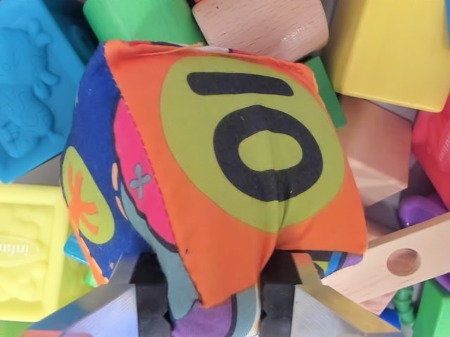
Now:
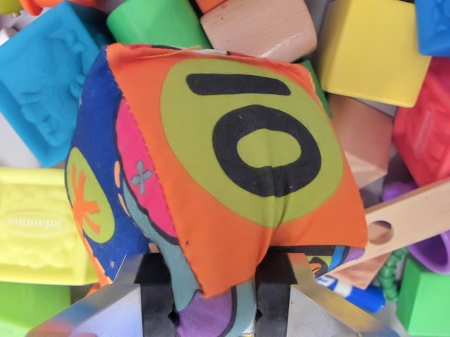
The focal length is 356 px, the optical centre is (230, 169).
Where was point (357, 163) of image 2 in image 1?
[373, 176]
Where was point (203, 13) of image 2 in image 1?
[196, 2]
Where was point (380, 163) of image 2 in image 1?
[398, 175]
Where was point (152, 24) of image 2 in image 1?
[135, 14]
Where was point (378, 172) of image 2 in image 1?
[397, 185]
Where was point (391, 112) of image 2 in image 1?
[411, 117]
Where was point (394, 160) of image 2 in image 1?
[415, 171]
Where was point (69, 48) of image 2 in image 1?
[33, 39]
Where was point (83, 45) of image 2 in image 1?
[48, 36]
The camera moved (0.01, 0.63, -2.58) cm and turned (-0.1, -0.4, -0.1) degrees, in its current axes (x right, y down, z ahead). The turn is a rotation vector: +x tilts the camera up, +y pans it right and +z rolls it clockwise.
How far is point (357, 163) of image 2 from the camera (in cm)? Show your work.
Same point in image 1: (373, 176)
Lens distortion: small
With the camera's turn undone = (373, 176) rotated by (0.1, 0.4, 0.1) degrees = (376, 176)
Disparity in x = 376 - 357 = 19 px
Pixels from centre = 376 - 230 = 146 px
Depth = (focal length * move right - pixels from centre * move ahead) / disparity = (356 * 0.01 - 146 * (-2.58)) / 19 = (3.56 - (-376.68)) / 19 = 380.24 / 19 = 20.0 cm
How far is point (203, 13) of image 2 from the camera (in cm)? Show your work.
Same point in image 1: (196, 2)
Lens distortion: small
With the camera's turn undone = (196, 2) rotated by (0.1, 0.4, 0.1) degrees = (199, 1)
Disparity in y = 1 - 13 = -12 px
Pixels from centre = 1 - 169 = -168 px
Depth = (focal length * move down - pixels from centre * move ahead) / disparity = (356 * 0.63 - (-168) * (-2.58)) / (-12) = (224.28 - 433.44) / (-12) = -209.16 / (-12) = 17.4 cm
